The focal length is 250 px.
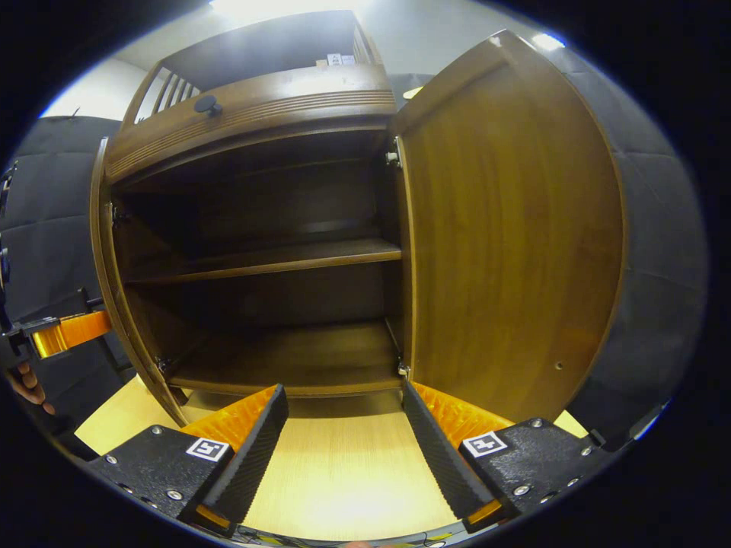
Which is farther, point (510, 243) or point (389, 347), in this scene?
point (389, 347)

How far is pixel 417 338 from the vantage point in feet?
1.104

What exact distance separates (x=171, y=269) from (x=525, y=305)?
0.547 m

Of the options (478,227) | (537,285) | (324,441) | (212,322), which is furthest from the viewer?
(212,322)

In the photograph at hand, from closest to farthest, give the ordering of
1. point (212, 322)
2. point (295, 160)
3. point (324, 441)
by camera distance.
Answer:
point (324, 441), point (295, 160), point (212, 322)

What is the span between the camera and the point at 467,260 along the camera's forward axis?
19.4 centimetres

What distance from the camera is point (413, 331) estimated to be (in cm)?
34.2

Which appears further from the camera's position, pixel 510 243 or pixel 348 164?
pixel 348 164

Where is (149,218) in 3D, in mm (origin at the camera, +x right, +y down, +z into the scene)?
(-466, -146, 361)

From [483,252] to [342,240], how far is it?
0.384 m

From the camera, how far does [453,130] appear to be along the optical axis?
6.37 inches

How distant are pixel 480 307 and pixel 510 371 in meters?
0.065

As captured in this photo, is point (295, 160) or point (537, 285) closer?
point (537, 285)

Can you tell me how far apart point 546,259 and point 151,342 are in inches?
24.63

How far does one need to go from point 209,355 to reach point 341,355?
34.3 centimetres

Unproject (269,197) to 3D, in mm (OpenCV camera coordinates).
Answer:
(-239, -222, 553)

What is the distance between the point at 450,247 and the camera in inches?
8.71

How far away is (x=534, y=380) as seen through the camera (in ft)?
0.376

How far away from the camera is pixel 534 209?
0.110m

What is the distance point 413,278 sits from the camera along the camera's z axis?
0.321m

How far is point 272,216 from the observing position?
565mm

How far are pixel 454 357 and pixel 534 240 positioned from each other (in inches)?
6.52

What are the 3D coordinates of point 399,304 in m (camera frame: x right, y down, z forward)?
(0.058, 0.058, 0.410)
